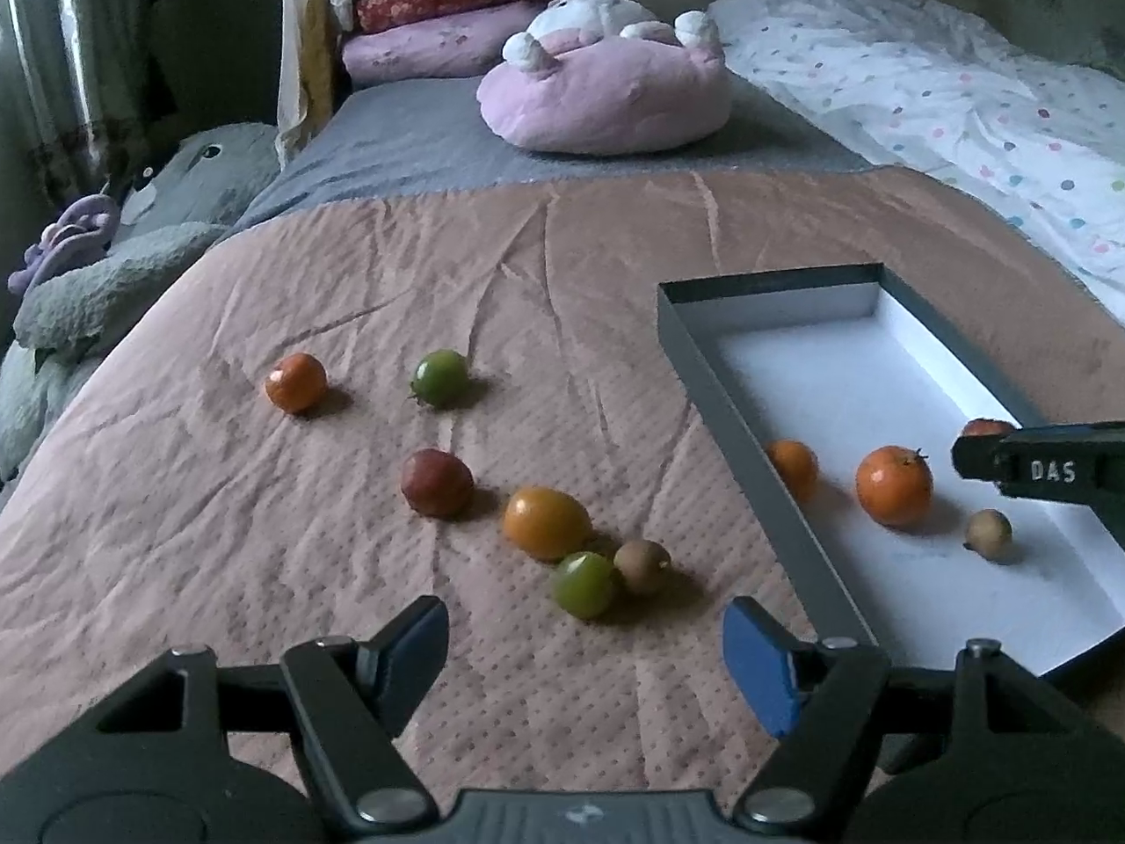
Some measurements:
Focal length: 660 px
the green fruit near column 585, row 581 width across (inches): 1.0
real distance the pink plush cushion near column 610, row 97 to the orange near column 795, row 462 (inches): 20.9
